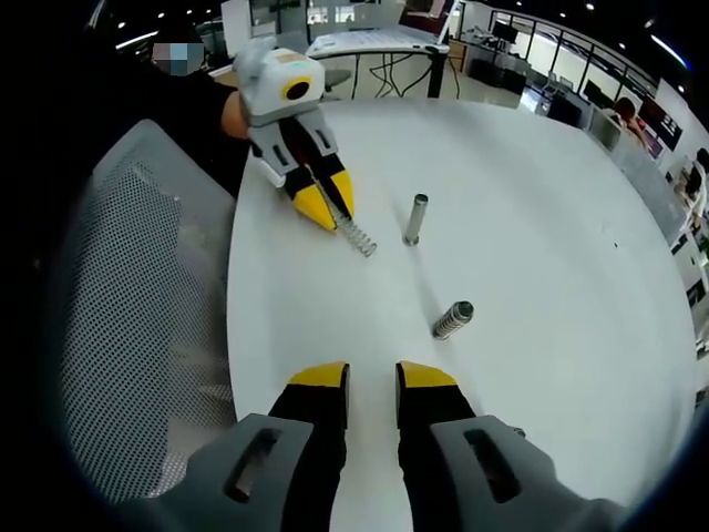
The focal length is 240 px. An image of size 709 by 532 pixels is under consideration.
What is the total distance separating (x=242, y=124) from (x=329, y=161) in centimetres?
10.7

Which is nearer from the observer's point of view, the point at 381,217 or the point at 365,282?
the point at 365,282

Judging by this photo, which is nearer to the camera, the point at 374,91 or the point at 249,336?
the point at 249,336

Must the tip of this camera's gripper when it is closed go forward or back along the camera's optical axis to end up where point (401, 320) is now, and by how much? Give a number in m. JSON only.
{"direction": "forward", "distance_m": 0.064}

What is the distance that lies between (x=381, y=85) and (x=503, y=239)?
292.2cm

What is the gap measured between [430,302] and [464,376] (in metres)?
0.072

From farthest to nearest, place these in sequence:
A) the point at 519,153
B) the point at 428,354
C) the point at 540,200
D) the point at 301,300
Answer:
the point at 519,153 > the point at 540,200 > the point at 301,300 > the point at 428,354

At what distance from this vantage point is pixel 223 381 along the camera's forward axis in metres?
0.170

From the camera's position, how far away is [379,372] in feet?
0.549

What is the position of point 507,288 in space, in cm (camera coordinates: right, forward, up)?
(14.4, 20.3, -2.7)

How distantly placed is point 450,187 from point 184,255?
32.1cm

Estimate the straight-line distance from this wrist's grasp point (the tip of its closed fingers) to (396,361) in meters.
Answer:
0.054

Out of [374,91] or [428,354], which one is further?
[374,91]

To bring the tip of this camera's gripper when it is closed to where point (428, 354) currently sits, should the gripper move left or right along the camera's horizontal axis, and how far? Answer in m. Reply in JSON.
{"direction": "right", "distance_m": 0.048}

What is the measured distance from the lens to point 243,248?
22.9cm

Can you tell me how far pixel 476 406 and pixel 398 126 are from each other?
416mm

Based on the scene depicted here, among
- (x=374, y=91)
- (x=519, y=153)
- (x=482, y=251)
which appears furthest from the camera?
(x=374, y=91)

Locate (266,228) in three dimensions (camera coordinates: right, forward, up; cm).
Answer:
(-10.8, 24.3, 3.6)

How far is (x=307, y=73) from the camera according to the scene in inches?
5.67

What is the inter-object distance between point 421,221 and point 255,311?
17.0 centimetres

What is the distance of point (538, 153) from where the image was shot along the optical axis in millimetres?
359

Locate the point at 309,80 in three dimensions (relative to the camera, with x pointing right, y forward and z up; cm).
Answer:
(-4.6, 15.1, 15.4)

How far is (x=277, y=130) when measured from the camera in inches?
7.50

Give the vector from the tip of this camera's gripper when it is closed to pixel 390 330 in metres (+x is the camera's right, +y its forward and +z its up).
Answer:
(0.018, 0.060, 0.005)

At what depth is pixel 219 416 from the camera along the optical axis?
14.6cm

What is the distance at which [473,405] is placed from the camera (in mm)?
149

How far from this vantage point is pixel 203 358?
171 mm
